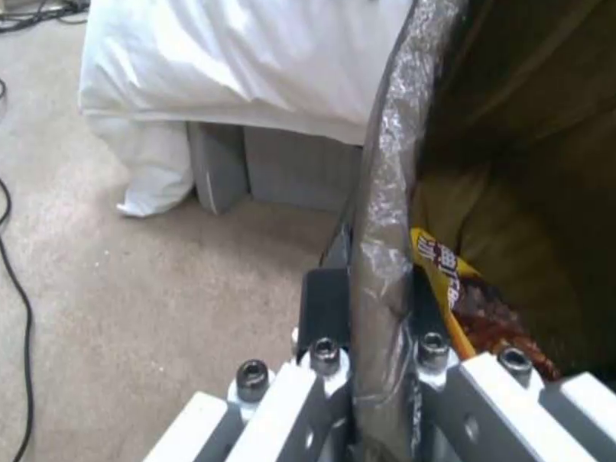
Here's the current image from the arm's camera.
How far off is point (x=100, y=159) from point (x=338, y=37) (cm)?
70.4 centimeters

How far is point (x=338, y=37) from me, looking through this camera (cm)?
50.7 centimeters

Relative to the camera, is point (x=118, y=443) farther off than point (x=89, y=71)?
No

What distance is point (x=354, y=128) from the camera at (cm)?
59.0 centimeters

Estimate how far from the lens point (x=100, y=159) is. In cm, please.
94.7 centimeters

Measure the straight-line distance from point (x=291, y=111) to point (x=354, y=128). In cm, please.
10.2 centimeters

